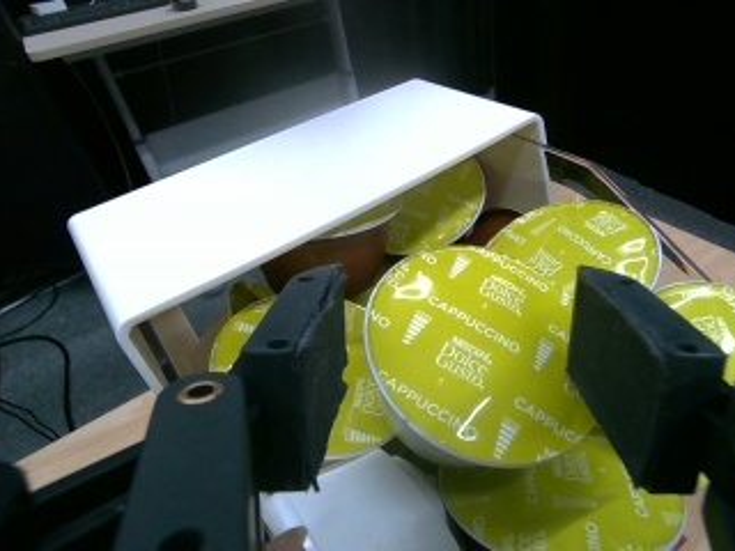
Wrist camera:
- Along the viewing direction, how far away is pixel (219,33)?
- 157.6 cm
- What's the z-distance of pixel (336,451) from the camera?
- 11.4 cm
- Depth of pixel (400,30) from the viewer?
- 189.0 cm
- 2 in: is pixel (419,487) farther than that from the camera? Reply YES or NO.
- YES
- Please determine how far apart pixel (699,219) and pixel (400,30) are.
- 127.5 cm
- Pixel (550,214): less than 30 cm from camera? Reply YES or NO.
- YES
